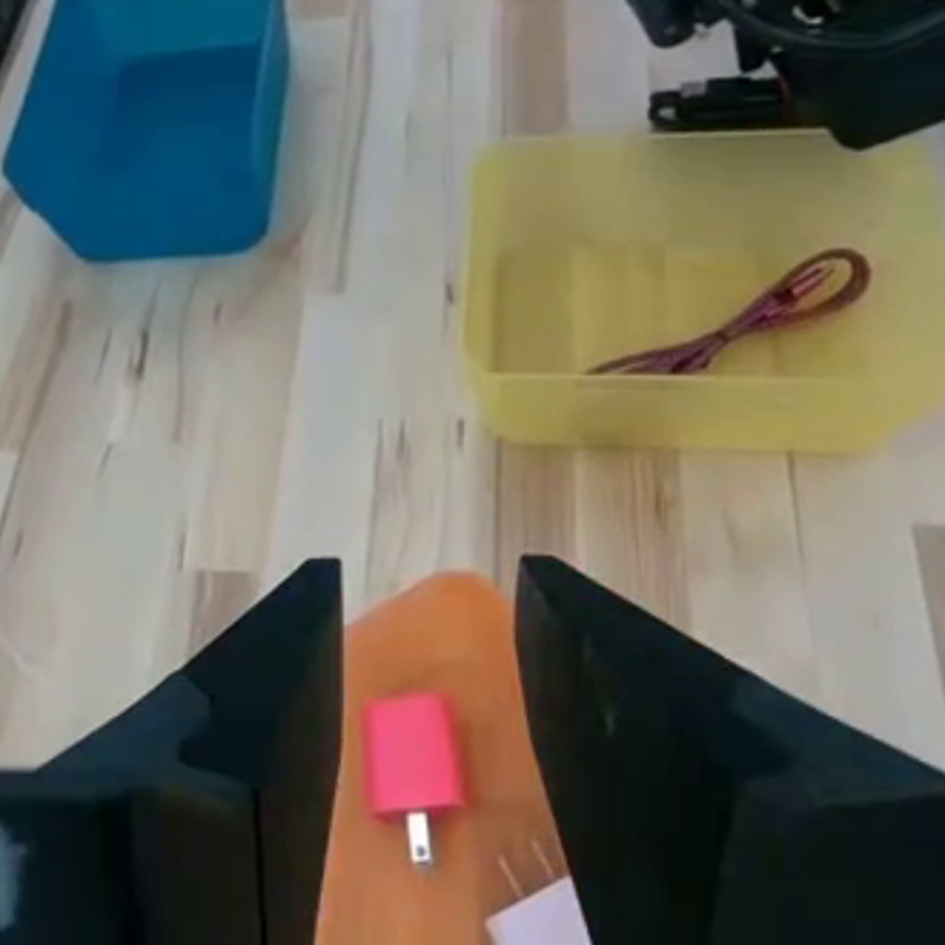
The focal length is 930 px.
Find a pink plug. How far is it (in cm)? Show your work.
Pixel: (413, 768)
Endpoints: (410, 697), (418, 866)
Span in the image = sqrt((418 - 410)**2 + (866 - 697)**2) = 169 px
Real span ~ 5.7 cm
Distance from the camera = focal length * real span / span in the image = 930 * 5.7 / 169 = 31.4 cm
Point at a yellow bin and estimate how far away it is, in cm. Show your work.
Pixel: (642, 230)
Endpoints: (718, 136), (718, 448)
Span in the image = 448 - 136 = 312 px
Real span ~ 13.5 cm
Distance from the camera = focal length * real span / span in the image = 930 * 13.5 / 312 = 40.2 cm
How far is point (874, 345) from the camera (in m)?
0.41
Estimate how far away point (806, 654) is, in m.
0.35
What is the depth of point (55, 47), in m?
0.51
